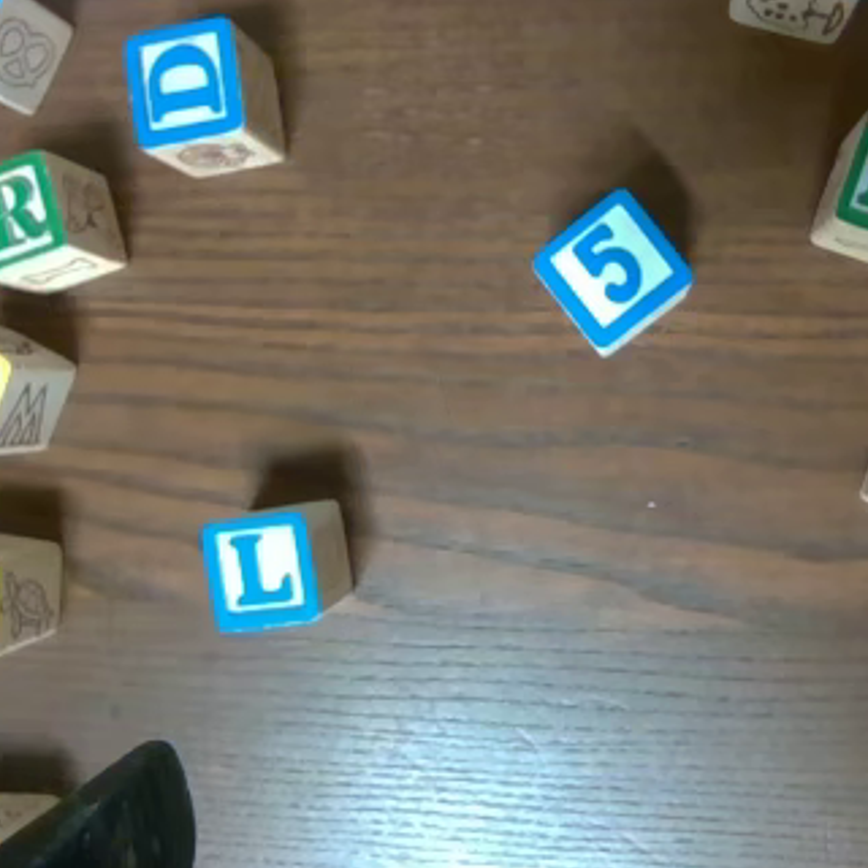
If you're looking at the blue-framed cube at x=611, y=267 in the image and want to look at the green-edged cube at x=39, y=223 next, which way do you shift your gaze, left or right?
Left.
After rotating the image 180 degrees, would the blue-framed cube at x=611, y=267 be shown lower than the blue cube at x=202, y=74?
No.
Would a rule saying the gripper must be to the left of the green-edged cube at x=39, y=223, in the camera's view, be satisfied?
No.
A scanner reads this picture one horizontal line at a time, beginning with the top line. Which of the green-edged cube at x=39, y=223 or the blue cube at x=202, y=74 does it reach first?
The blue cube.
If this photo were flipped left to right, would the blue-framed cube at x=611, y=267 appear to the right or left of the blue cube at x=202, y=74?
Left.
